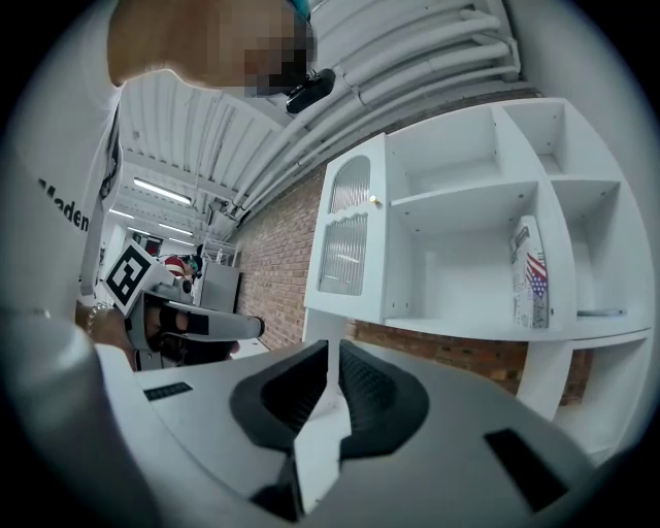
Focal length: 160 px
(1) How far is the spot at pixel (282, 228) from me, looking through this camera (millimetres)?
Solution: 1603 mm.
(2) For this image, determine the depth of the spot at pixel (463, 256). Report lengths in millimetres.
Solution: 438 mm.
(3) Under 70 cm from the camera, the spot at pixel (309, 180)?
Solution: No.
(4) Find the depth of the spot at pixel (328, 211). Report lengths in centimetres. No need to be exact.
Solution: 58 cm.
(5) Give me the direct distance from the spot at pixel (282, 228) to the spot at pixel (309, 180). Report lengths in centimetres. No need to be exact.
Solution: 57 cm.
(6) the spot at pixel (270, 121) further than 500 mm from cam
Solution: Yes.
